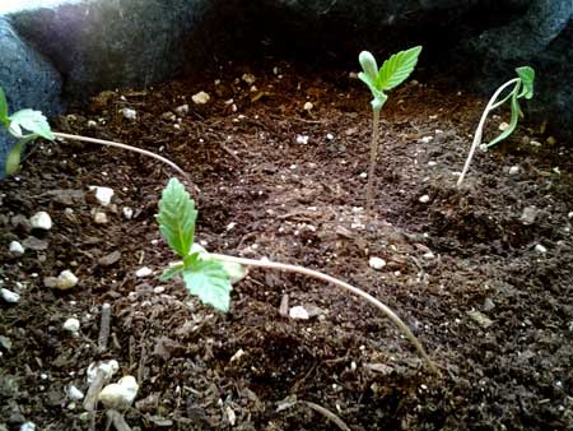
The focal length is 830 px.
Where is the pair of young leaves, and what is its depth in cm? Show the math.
Location: (191, 253)
Edges: (163, 189), (224, 311)
Apparent span = √((224 - 163)² + (311 - 189)²) = 136 px
Physical span ≈ 2.9 cm
Distance = focal length × physical span / apparent span = 830 × 2.9 / 136 = 17.7 cm
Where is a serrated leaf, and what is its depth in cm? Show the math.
Location: (177, 217)
Edges: (172, 179), (181, 256)
Apparent span = √((181 - 172)² + (256 - 179)²) = 78 px
Physical span ≈ 1.7 cm
Distance = focal length × physical span / apparent span = 830 × 1.7 / 78 = 18.1 cm
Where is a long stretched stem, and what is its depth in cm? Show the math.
Location: (339, 284)
Edges: (209, 254), (438, 371)
Apparent span = √((438 - 209)² + (371 - 254)²) = 257 px
Physical span ≈ 5.8 cm
Distance = focal length × physical span / apparent span = 830 × 5.8 / 257 = 18.7 cm
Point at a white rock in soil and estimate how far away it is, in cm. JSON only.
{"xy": [120, 393], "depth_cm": 18.8}
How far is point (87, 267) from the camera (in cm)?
21.7
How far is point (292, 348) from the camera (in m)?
0.198
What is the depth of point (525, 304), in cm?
21.5
